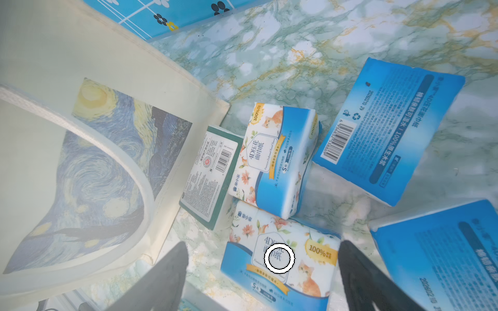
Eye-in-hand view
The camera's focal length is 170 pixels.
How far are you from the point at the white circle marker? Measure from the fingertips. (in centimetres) approximately 12.2 centimeters
